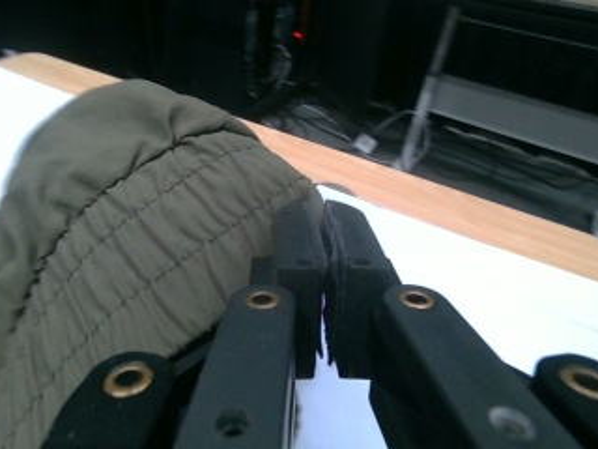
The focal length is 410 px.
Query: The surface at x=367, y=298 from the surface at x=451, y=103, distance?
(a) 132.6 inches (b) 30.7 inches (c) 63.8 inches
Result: c
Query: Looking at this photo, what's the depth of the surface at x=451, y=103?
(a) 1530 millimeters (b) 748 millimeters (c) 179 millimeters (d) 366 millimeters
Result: a
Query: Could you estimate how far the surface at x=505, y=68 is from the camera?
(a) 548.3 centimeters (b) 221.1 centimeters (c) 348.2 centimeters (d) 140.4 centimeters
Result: d
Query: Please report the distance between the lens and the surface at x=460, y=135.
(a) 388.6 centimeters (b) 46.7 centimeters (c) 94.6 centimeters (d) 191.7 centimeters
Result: d
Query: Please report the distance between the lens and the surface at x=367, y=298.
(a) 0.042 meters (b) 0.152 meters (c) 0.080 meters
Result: c
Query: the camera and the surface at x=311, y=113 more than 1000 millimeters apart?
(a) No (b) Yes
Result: b
